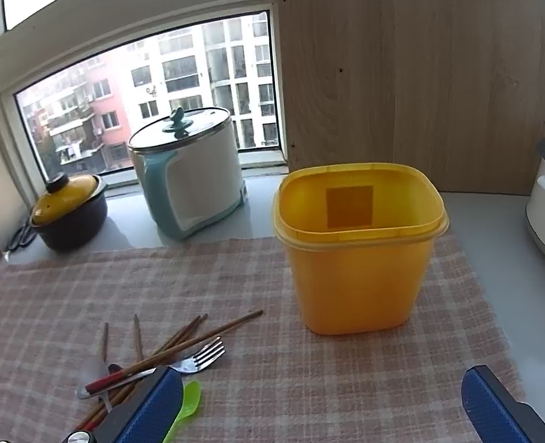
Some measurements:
[request] What depth would a depth sensor at the camera report for the spot at column 265, row 233?
A) 49.0 centimetres B) 28.0 centimetres C) 86.0 centimetres D) 15.9 centimetres
[reply] A)
[request] What depth would a depth sensor at the camera report for the yellow bin at column 357, row 280?
A) 73.0 centimetres B) 26.6 centimetres C) 120.9 centimetres D) 44.0 centimetres
[reply] B)
[request] What depth would a depth sensor at the camera report for the spot at column 75, row 315?
A) 6.2 centimetres B) 21.7 centimetres C) 40.3 centimetres D) 11.6 centimetres
[reply] C)
[request] What depth would a depth sensor at the camera report for the spot at column 354, row 328?
A) 31.4 centimetres B) 106.6 centimetres C) 57.8 centimetres D) 196.5 centimetres
[reply] A)
